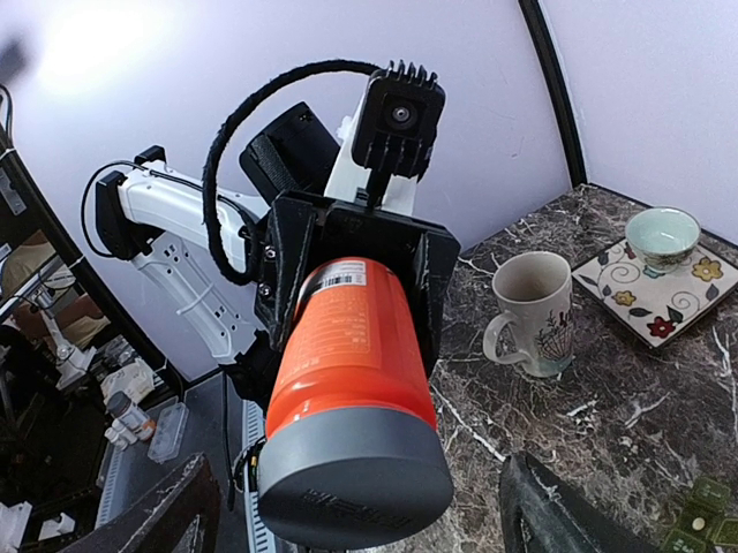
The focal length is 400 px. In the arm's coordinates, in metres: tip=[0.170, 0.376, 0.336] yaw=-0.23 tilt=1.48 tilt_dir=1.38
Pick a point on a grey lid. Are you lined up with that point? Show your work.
Grey lid: pixel (354, 478)
Spot straight below the gripper: (359, 477)
Offset right in the image: about 0.003 m
Offset up in the image: about -0.007 m
Image right, in the arm's axes = (cos(yaw), sin(yaw)) = (cos(-0.23), sin(-0.23)) = (0.974, -0.228)
Image up, in the arm's axes = (-sin(yaw), cos(yaw)) = (0.228, 0.974)
Move = offset right * image right + offset up * image up = 0.003 * (0.974, -0.228) + (-0.007) * (0.228, 0.974) = (0.001, -0.008) m
New position = tip + move = (0.170, 0.376) + (0.001, -0.008) = (0.171, 0.368) m
Distance to move = sqrt(0.001^2 + (-0.008)^2) = 0.008 m
Lined up (within 0.02 m)? 0.008 < 0.02, so yes
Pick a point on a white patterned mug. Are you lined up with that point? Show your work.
White patterned mug: pixel (532, 285)
Spot straight below the gripper: (359, 477)
Offset right in the image: about 0.133 m
Offset up in the image: about 0.324 m
Image right, in the arm's axes = (cos(yaw), sin(yaw)) = (cos(-0.23), sin(-0.23)) = (0.974, -0.228)
Image up, in the arm's axes = (-sin(yaw), cos(yaw)) = (0.228, 0.974)
Move = offset right * image right + offset up * image up = 0.133 * (0.974, -0.228) + 0.324 * (0.228, 0.974) = (0.203, 0.285) m
New position = tip + move = (0.170, 0.376) + (0.203, 0.285) = (0.373, 0.661) m
Distance to move = sqrt(0.203^2 + 0.285^2) = 0.350 m
Lined up (within 0.02 m)? 0.350 >= 0.02, so no
